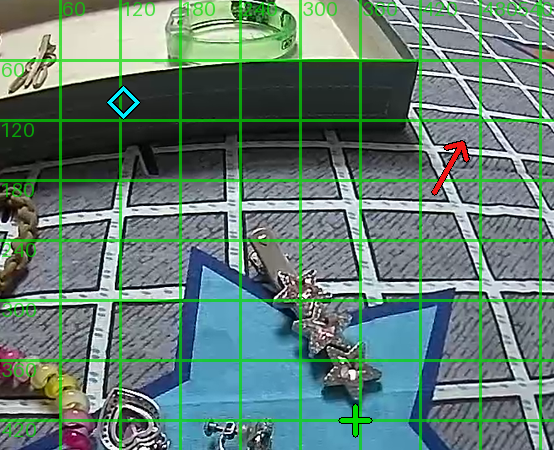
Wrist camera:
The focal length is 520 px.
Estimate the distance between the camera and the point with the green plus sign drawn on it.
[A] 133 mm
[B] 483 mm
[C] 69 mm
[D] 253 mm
[A] 133 mm

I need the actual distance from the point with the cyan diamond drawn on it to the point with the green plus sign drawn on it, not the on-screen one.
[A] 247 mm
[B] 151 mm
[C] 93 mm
[B] 151 mm

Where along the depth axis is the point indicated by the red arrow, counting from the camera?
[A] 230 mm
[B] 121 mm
[A] 230 mm

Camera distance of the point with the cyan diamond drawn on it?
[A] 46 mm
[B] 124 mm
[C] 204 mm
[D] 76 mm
[C] 204 mm

